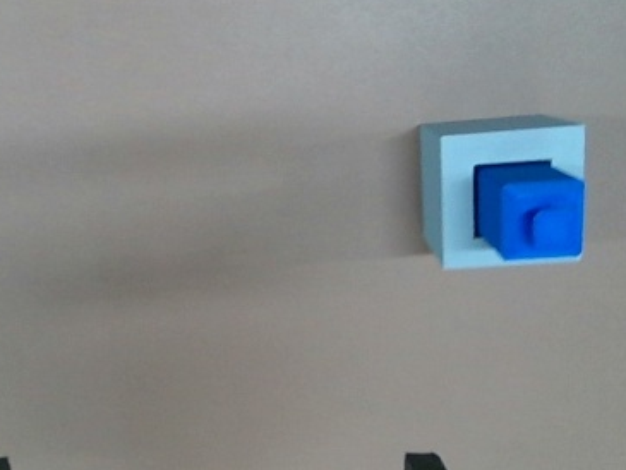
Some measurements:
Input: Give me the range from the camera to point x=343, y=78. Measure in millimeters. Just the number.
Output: 499
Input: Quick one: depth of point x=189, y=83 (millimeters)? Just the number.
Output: 497
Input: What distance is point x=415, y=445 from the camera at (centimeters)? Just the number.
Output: 58.3
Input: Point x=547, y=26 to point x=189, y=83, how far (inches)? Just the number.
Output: 10.5
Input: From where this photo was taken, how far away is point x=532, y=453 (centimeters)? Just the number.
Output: 58.7
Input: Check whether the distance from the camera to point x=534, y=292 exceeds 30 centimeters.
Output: Yes.
